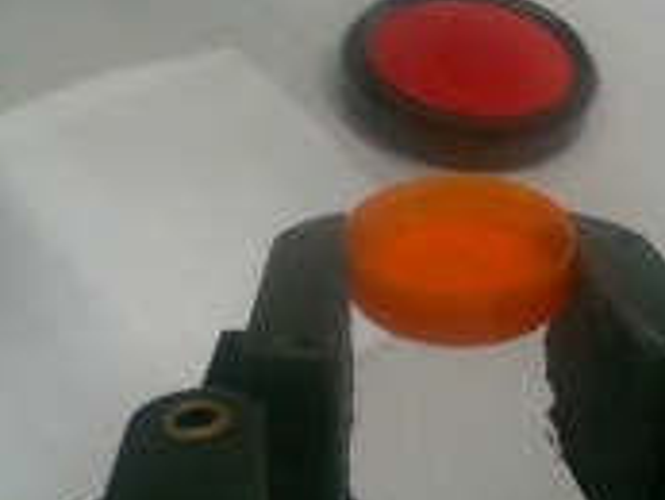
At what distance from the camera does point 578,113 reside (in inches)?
8.16

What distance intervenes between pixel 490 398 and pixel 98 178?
10.5 centimetres

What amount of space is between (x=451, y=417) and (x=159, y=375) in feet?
0.19

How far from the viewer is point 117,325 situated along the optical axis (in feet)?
0.57

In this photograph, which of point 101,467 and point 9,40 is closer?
point 101,467

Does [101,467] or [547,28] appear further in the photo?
[547,28]

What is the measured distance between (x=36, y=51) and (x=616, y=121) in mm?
161

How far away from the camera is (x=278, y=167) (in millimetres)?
206

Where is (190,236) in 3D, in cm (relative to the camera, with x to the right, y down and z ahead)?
(-3.2, -0.3, 19.0)

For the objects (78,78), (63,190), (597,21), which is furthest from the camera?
(597,21)

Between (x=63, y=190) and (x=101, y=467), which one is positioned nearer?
(x=101, y=467)

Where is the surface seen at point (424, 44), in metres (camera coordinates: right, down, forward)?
(0.025, -0.056, 0.225)

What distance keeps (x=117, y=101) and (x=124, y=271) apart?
0.06 metres

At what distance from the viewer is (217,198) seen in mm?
199

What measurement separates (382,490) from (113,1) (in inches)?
6.80

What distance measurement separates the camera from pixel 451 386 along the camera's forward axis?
166mm

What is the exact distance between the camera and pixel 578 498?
0.15 metres

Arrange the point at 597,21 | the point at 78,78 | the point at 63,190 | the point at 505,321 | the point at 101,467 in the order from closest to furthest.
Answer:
the point at 505,321 < the point at 101,467 < the point at 63,190 < the point at 78,78 < the point at 597,21

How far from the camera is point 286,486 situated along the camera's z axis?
6.8cm

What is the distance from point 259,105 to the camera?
0.729 ft

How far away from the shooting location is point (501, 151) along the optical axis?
20.2cm

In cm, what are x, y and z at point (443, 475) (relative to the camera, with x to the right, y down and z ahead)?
(2.1, 4.1, 15.2)
